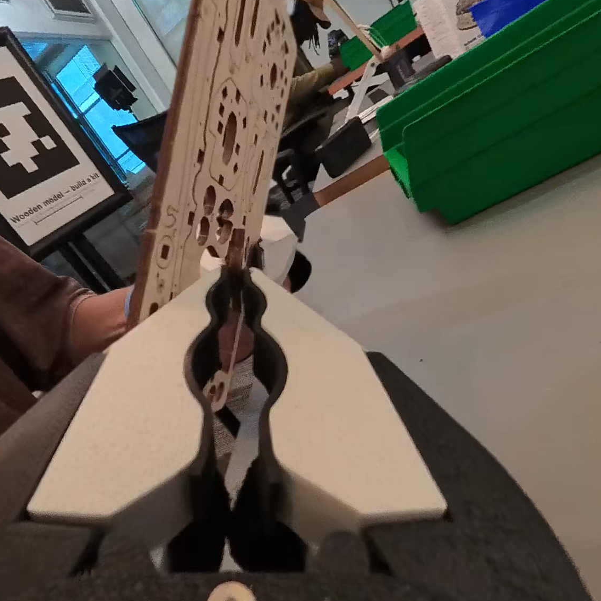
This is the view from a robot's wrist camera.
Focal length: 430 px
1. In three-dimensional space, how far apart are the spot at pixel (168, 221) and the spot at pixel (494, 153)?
My estimate is 34 centimeters.
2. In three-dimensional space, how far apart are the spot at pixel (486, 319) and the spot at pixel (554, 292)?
My estimate is 4 centimeters.
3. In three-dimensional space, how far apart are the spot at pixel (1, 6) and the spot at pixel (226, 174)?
My estimate is 431 centimeters.
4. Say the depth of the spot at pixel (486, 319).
The spot at pixel (486, 319) sits about 29 centimeters away.
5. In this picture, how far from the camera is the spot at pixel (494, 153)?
Roughly 38 centimeters.
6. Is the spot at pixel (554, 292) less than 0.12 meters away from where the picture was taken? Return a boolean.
False
